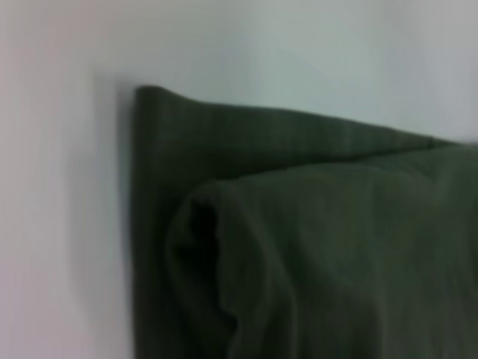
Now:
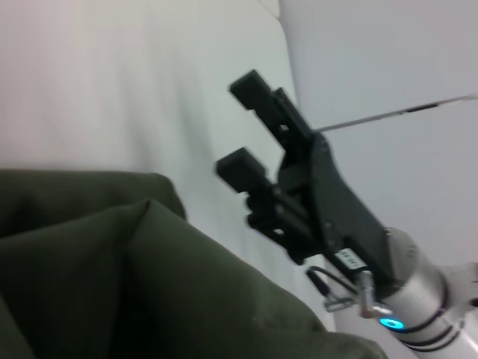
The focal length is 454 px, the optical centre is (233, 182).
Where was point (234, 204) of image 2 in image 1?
out of view
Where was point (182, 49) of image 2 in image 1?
out of view
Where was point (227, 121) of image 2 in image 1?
out of view
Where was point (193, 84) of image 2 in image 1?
out of view
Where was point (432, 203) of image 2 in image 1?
out of view
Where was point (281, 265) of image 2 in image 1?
out of view
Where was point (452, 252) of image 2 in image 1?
out of view
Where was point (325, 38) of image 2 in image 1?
out of view
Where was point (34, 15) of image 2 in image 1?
[439, 24]
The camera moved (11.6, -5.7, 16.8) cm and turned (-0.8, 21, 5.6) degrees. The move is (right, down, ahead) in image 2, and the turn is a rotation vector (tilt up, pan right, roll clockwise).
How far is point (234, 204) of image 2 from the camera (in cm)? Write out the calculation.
Match in image 1: out of view, so can't triangulate
Depth ≈ 42.9 cm
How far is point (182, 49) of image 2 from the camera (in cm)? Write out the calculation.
Match in image 1: out of view, so can't triangulate
Depth ≈ 38.9 cm
